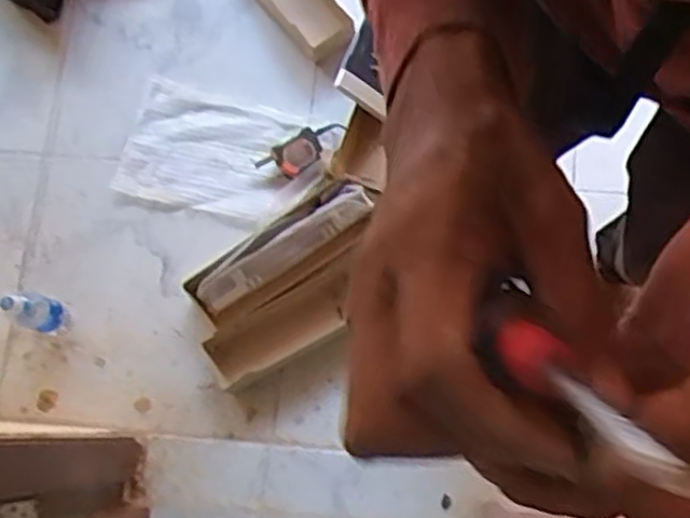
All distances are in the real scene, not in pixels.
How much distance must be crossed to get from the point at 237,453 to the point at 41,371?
39.3 centimetres

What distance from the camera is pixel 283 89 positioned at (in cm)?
157.9

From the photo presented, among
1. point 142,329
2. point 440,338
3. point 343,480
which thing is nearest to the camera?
point 440,338

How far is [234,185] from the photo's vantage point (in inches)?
58.81

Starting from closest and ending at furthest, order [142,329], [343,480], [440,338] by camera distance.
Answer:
[440,338], [343,480], [142,329]

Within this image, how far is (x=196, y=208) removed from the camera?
1493mm

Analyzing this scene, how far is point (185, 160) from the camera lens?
5.000ft

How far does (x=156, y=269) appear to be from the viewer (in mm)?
1471

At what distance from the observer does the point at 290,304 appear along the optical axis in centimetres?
137.2

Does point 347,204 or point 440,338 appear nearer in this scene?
point 440,338

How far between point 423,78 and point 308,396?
3.756 ft

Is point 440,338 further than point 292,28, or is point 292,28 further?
point 292,28

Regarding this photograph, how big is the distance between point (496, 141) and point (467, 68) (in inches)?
2.03

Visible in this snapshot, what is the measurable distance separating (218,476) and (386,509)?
11.51 inches

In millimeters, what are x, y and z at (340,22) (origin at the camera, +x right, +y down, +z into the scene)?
(-7, -452, 1531)

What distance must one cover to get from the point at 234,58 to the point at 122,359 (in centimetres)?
61.2

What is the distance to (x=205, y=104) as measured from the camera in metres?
1.559

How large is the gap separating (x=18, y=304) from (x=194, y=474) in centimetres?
40.3

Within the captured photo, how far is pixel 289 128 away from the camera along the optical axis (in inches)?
59.45

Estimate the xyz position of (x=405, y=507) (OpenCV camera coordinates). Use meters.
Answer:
(0.100, 0.404, 1.276)

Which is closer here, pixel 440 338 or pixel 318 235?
pixel 440 338

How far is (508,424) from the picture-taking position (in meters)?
0.206

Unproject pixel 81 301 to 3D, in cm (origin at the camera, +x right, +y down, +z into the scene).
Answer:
(-45.4, 7.5, 143.1)
